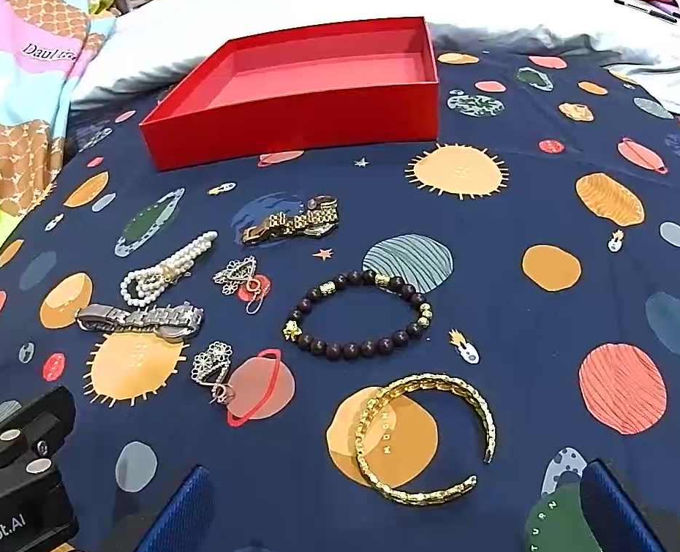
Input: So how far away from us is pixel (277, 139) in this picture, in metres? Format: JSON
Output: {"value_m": 0.347}
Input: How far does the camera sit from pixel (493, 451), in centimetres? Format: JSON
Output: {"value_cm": 16.6}
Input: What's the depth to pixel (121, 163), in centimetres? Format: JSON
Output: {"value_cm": 41.4}
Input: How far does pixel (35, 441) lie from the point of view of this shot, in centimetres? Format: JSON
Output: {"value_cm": 11.0}
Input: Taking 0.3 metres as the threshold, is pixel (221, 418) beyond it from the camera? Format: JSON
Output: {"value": false}
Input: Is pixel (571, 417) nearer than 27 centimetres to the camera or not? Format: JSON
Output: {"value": true}
